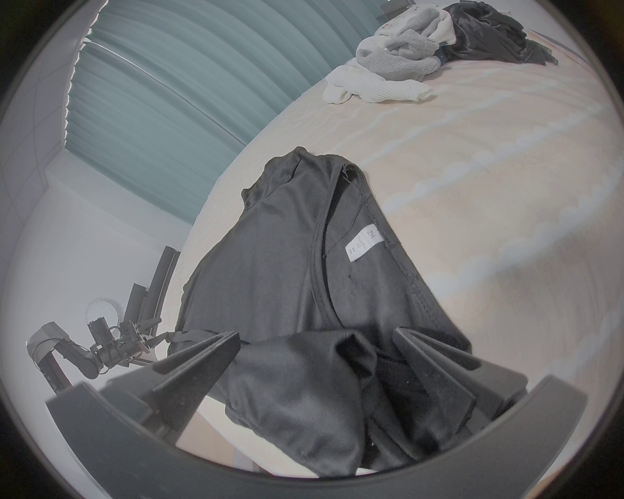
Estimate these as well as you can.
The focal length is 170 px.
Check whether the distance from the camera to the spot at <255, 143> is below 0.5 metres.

no

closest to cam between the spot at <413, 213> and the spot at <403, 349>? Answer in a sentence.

Pretty sure it's the spot at <403, 349>.

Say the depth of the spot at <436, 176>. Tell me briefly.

Close to 0.114 metres.

